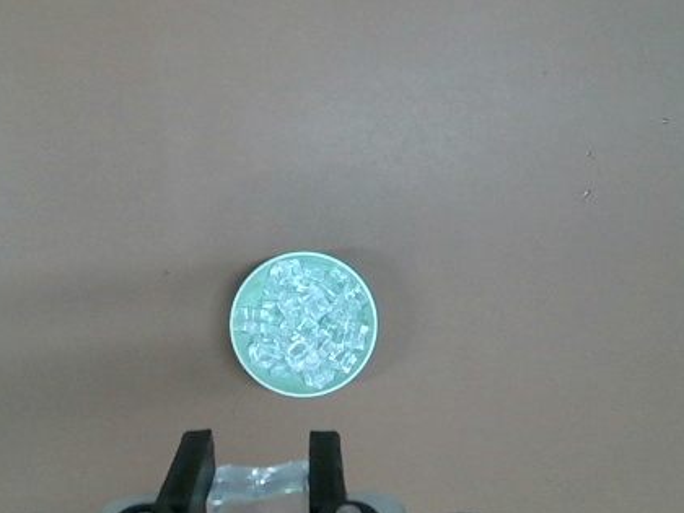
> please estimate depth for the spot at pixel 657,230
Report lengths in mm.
639 millimetres
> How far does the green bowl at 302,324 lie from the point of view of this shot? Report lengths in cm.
58.5 centimetres
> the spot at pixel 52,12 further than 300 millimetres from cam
yes
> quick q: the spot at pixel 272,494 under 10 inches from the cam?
yes
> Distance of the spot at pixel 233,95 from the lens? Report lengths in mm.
594 millimetres
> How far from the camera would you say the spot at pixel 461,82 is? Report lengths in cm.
60.8 centimetres
